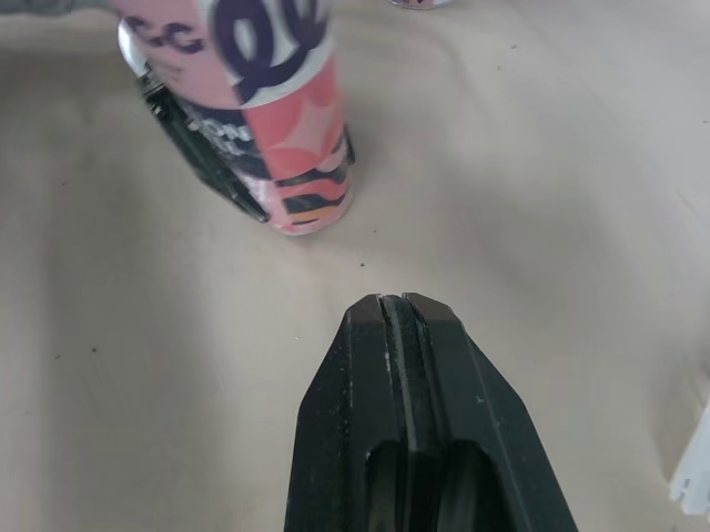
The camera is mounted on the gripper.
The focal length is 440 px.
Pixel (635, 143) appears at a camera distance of 237mm.
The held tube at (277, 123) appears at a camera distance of 150mm.
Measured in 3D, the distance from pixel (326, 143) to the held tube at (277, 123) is 27mm.
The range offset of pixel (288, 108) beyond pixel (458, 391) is 83mm.
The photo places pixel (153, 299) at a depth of 213mm.
